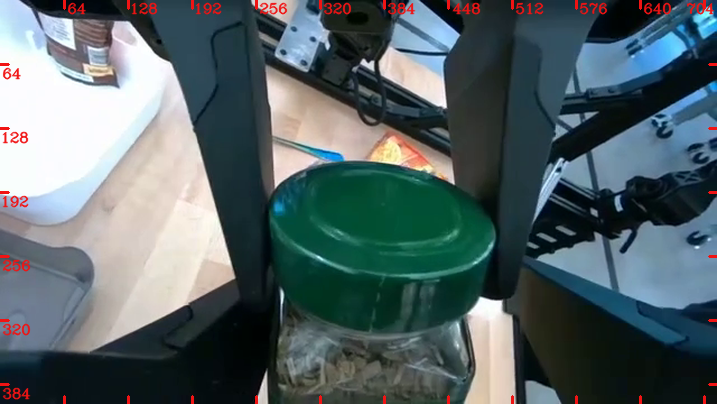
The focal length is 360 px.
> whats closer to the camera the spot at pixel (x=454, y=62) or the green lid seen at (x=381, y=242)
the green lid seen at (x=381, y=242)
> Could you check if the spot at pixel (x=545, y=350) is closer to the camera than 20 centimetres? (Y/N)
Y
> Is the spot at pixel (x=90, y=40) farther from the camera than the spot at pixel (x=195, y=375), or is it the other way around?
the spot at pixel (x=90, y=40)
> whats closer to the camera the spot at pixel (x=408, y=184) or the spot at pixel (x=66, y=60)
the spot at pixel (x=408, y=184)
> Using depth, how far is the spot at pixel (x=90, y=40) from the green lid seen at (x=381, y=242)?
approximately 40.0 centimetres
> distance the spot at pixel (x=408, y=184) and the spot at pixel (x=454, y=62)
approximately 4.9 centimetres
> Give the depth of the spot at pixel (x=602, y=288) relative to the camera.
approximately 8.1 centimetres
